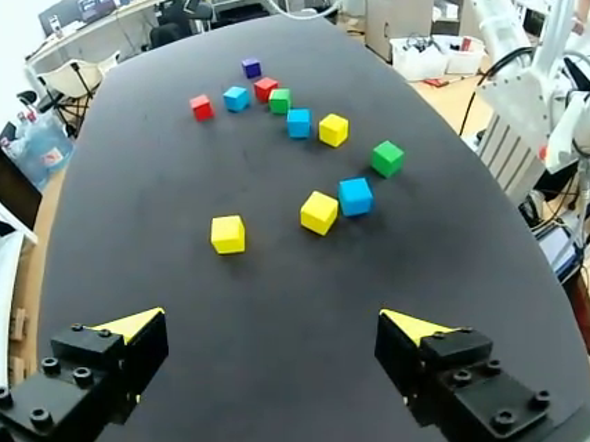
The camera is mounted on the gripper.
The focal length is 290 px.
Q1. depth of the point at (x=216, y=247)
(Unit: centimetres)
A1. 31 cm

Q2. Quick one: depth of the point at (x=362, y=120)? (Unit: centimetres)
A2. 43 cm

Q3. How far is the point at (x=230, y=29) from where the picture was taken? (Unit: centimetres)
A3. 71 cm

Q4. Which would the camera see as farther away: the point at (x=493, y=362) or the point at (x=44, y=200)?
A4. the point at (x=44, y=200)

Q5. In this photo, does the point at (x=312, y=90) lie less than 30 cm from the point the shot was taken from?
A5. no

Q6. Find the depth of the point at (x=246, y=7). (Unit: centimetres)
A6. 234 cm

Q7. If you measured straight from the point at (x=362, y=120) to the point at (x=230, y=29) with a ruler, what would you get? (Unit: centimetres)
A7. 58 cm

